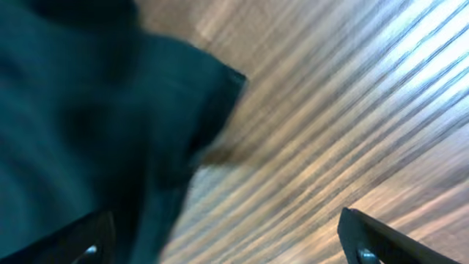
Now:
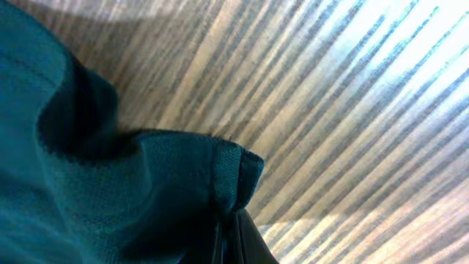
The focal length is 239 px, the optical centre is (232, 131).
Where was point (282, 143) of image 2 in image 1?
[280, 91]
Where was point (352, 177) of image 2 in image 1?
[334, 132]
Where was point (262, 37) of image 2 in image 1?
out of view
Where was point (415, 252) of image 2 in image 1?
[380, 214]
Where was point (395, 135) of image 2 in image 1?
[375, 98]
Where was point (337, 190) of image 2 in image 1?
[320, 142]
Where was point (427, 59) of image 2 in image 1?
[409, 33]
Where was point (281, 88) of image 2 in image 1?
[286, 41]
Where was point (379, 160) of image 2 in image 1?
[359, 120]
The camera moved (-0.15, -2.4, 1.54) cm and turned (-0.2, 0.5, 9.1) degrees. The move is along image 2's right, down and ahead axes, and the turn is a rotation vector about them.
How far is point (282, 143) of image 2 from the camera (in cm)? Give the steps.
Match in image 1: (280, 91)
Lens distortion: small
Without the rotation = (280, 91) rotated by (0.2, -0.5, -9.1) degrees = (271, 83)
Parallax in y = 83 - 143 = -60 px
Pixels from centre = 83 - 131 = -48 px
Depth = (focal length · move down - pixels from centre · move ahead) / parallax = (239 · (-2.4) - (-48) · 1.54) / (-60) = (-573.6 - (-73.92)) / (-60) = -499.68 / (-60) = 8.3 cm
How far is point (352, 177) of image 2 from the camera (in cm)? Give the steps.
Match in image 1: (334, 132)
Lens distortion: small
Without the rotation = (334, 132) rotated by (0.2, -0.5, -9.1) degrees = (330, 115)
Parallax in y = 115 - 177 = -62 px
Pixels from centre = 115 - 131 = -16 px
Depth = (focal length · move down - pixels from centre · move ahead) / parallax = (239 · (-2.4) - (-16) · 1.54) / (-62) = (-573.6 - (-24.64)) / (-62) = -548.96 / (-62) = 8.9 cm
